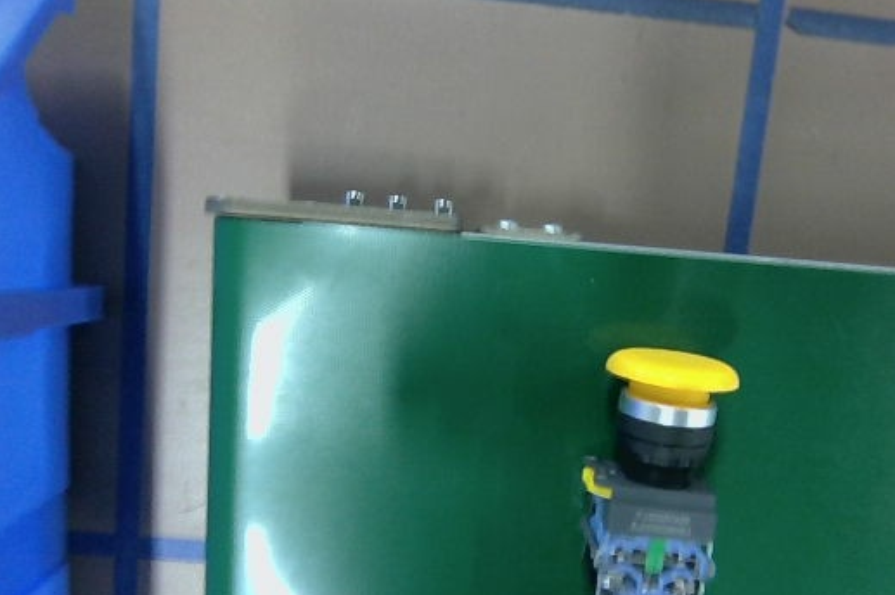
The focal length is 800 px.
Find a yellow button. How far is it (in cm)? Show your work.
Location: (670, 377)
Edges: (606, 367), (736, 387)
Size in the image = sqrt((736 - 606)^2 + (387 - 367)^2) = 132 px
True size ≈ 4.2 cm
Depth = focal length * true size / size in the image = 800 * 4.2 / 132 = 25.5 cm
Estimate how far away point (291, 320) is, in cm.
25.9
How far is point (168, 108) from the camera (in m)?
0.314
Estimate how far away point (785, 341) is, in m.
0.265
